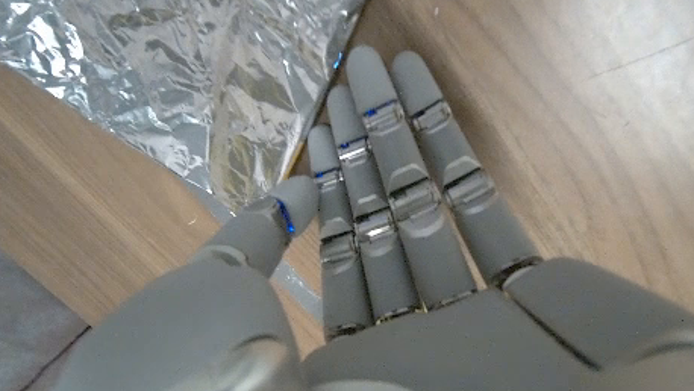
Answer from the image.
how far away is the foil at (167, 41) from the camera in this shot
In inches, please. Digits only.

6.2

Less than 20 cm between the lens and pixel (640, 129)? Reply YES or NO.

YES

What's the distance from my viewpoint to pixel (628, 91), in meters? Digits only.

0.117

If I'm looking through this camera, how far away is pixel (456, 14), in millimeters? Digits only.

124

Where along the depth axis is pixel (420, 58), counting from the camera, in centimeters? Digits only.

12.3

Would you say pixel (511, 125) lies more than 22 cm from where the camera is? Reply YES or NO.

NO

